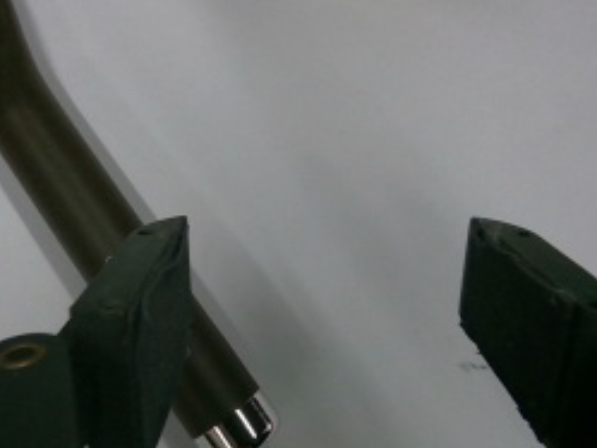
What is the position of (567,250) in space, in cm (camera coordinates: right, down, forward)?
(8.4, 0.8, 16.5)

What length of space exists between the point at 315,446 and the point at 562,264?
82 mm

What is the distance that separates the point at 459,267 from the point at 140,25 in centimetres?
11.8

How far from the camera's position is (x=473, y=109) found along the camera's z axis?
0.170 m

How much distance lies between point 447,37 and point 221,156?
8.8 cm

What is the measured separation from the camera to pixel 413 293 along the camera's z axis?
0.493 ft

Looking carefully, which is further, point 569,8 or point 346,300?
point 569,8

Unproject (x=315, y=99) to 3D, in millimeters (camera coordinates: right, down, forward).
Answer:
(5, -38, 159)

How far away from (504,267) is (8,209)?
0.118 m

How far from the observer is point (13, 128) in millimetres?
124

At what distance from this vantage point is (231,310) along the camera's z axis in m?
0.138

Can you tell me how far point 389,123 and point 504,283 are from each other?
3.41 inches

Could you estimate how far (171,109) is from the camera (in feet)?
0.486

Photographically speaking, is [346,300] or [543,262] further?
[346,300]

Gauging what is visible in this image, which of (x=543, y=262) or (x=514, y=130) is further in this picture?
(x=514, y=130)

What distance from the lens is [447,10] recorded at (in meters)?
0.178

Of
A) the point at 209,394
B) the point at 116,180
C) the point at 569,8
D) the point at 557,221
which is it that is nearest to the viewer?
the point at 209,394

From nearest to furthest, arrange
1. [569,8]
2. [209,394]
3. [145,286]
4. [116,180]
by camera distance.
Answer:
[145,286] < [209,394] < [116,180] < [569,8]

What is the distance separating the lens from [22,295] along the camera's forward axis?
12.7 centimetres

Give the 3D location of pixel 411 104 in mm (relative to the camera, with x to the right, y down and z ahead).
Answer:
(35, -38, 166)

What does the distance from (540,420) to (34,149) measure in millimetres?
119

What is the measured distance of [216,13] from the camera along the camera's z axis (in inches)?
6.25

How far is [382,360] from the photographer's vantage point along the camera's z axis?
143mm
